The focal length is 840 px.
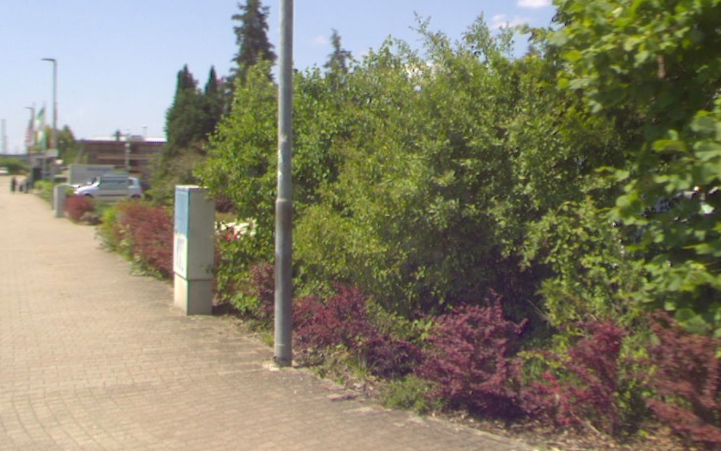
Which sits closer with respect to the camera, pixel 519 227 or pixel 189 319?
pixel 519 227

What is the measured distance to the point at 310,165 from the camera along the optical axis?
905 cm

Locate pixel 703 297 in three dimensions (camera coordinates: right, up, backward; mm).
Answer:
(1756, -351, -4304)

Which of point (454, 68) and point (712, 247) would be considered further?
point (454, 68)

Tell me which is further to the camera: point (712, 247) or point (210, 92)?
point (210, 92)

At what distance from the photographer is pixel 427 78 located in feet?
18.3

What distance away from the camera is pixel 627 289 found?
529cm

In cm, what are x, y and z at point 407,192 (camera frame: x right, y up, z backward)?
(32, 22, -573)

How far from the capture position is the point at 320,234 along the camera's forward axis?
7.14 meters

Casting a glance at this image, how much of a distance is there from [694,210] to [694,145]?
935 mm

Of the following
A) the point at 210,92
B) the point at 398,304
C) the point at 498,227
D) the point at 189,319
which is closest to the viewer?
the point at 498,227

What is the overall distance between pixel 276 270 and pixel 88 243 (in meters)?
12.3

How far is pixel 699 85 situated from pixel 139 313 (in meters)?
6.77

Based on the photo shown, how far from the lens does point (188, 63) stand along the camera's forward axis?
3153 cm

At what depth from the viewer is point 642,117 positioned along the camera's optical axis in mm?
5561

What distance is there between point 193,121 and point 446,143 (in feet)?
84.0

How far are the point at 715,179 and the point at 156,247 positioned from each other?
33.8 ft

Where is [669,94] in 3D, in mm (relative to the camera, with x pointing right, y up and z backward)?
(1663, 679, -4459)

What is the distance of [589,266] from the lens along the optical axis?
5483 mm

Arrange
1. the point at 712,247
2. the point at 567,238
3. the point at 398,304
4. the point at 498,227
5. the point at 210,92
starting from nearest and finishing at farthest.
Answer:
the point at 712,247 < the point at 567,238 < the point at 498,227 < the point at 398,304 < the point at 210,92

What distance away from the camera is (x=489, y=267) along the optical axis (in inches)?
247

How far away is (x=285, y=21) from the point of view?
6.51 m

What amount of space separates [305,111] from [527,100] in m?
3.38
